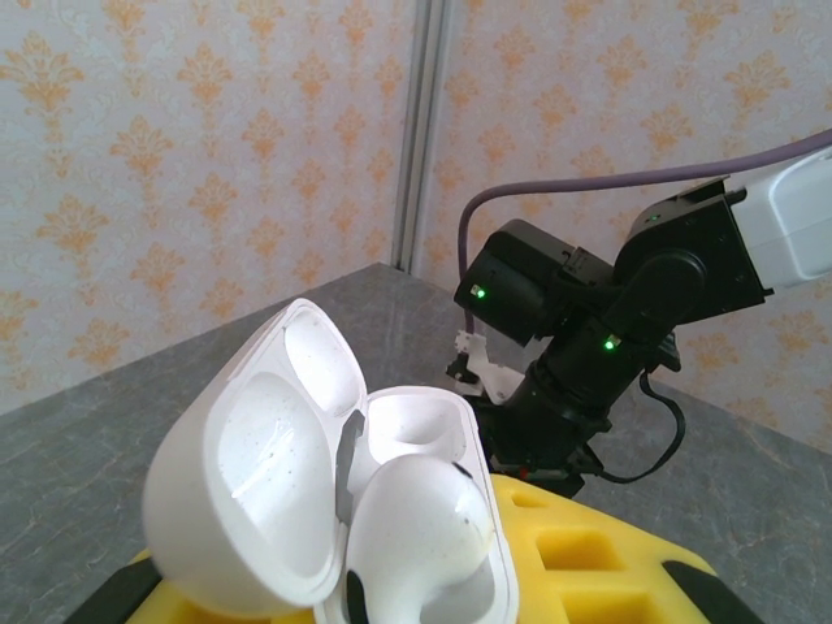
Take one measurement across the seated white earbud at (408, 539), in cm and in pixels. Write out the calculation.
Real size ≈ 1.6 cm
Edges: (349, 539), (493, 539)
Size in pixels = 493 - 349 = 144 px
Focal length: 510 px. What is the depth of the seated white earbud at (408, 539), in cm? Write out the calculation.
Distance = focal length × real size / size in pixels = 510 × 1.6 / 144 = 5.7 cm
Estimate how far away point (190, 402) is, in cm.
50.4
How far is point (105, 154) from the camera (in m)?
0.453
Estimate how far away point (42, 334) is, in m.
0.466
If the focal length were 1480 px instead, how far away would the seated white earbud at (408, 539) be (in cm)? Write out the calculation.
Distance = focal length × real size / size in pixels = 1480 × 1.6 / 144 = 16.4 cm
